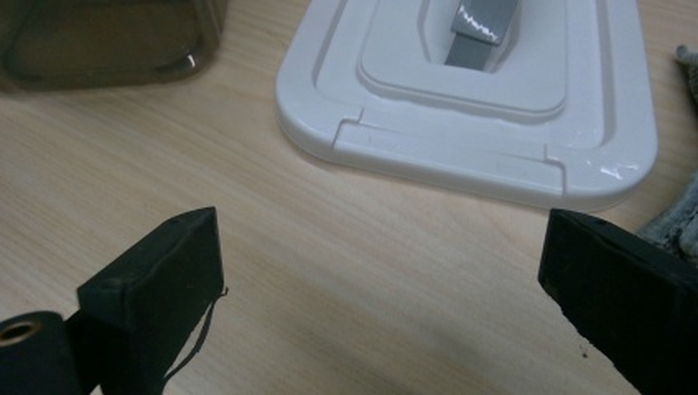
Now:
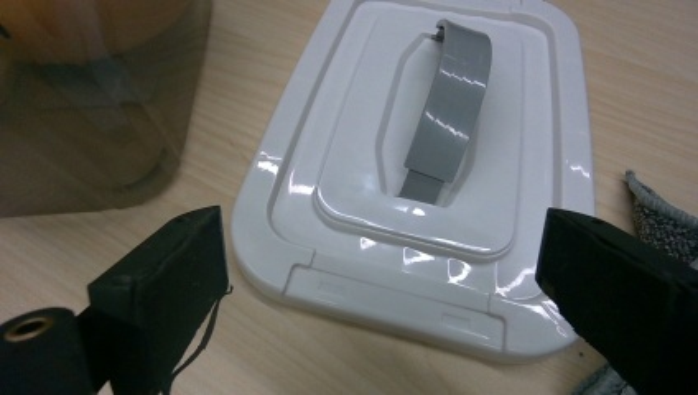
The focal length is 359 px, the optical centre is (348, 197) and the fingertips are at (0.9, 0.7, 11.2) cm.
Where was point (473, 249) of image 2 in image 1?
[524, 108]
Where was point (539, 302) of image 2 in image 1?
[599, 151]
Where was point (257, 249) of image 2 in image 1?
[304, 107]
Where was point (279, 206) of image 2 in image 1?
[323, 72]
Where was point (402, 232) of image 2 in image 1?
[449, 94]
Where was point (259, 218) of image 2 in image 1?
[304, 82]
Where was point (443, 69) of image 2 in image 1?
out of view
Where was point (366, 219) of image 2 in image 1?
[411, 84]
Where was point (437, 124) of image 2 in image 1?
out of view
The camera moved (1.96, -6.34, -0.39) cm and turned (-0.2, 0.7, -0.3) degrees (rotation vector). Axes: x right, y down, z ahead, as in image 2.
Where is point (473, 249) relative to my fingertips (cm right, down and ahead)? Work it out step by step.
In image 1: (524, 108)
Lens distortion: small
With the camera's turn undone = (524, 108) rotated by (0.2, -0.7, 0.3) degrees = (519, 108)
Shift in y = 108 - 249 = -141 px
Pixels from centre = 108 - 197 = -89 px
Depth = (focal length * move down - pixels from centre * move ahead) / shift = (359 * (-6.34) - (-89) * (-0.39)) / (-141) = (-2276.06 - 34.71) / (-141) = -2310.77 / (-141) = 16.4 cm
Right of the camera = (x - centre x) * depth / focal length = (473 - 348) * 16.4 / 359 = 5.7 cm
Down from the camera = (y - centre y) * depth / focal length = (249 - 197) * 16.4 / 359 = 2.4 cm
Offset = (right, down, depth) - fingertips = (5.7, 2.4, 16.4) - (0.9, 0.7, 11.2) = (4.8, 1.7, 5.2) cm
Between the fingers? no
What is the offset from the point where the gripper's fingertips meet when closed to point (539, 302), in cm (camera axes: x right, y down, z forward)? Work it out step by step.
In image 1: (599, 151)
Lens distortion: small
With the camera's turn undone = (599, 151) rotated by (0.2, -0.7, 0.3) degrees = (593, 151)
Shift in y = 151 - 302 = -151 px
Pixels from centre = 151 - 197 = -46 px
Depth = (focal length * move down - pixels from centre * move ahead) / shift = (359 * (-6.34) - (-46) * (-0.39)) / (-151) = (-2276.06 - 17.94) / (-151) = -2294 / (-151) = 15.2 cm
Right of the camera = (x - centre x) * depth / focal length = (539 - 348) * 15.2 / 359 = 8.1 cm
Down from the camera = (y - centre y) * depth / focal length = (302 - 197) * 15.2 / 359 = 4.4 cm
Offset = (right, down, depth) - fingertips = (8.1, 4.4, 15.2) - (0.9, 0.7, 11.2) = (7.2, 3.7, 4.0) cm
Between the fingers? no
